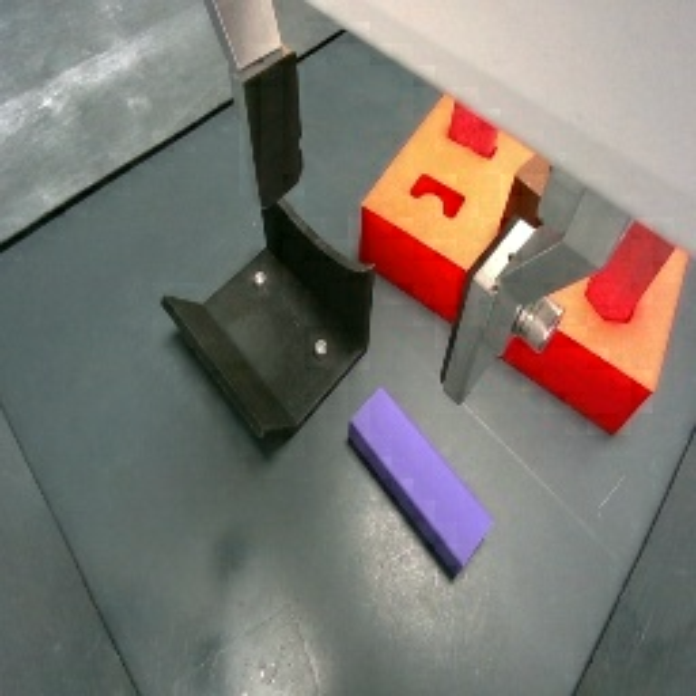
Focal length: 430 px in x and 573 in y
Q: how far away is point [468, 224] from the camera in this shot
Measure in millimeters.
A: 336
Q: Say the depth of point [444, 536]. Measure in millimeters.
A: 260
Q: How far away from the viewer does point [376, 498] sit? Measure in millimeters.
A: 291
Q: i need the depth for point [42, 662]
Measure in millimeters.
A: 219
